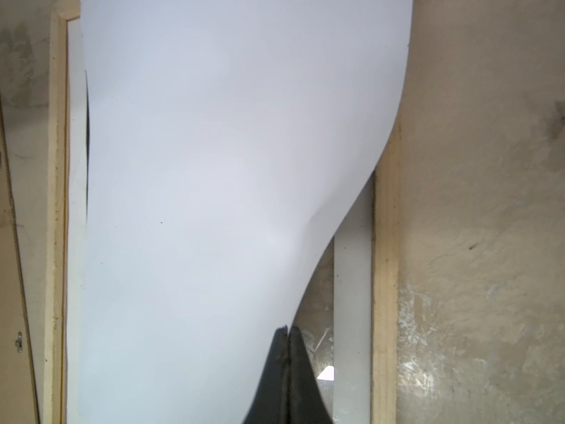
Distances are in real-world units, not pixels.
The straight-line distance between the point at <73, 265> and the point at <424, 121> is 34.4 cm.
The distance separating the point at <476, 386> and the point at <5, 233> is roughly 50.5 cm.
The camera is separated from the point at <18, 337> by 29.9 cm.
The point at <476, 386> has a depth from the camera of 14.7 cm.
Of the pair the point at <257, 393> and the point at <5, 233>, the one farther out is the point at <5, 233>.
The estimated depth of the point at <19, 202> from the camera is 30.2 cm.
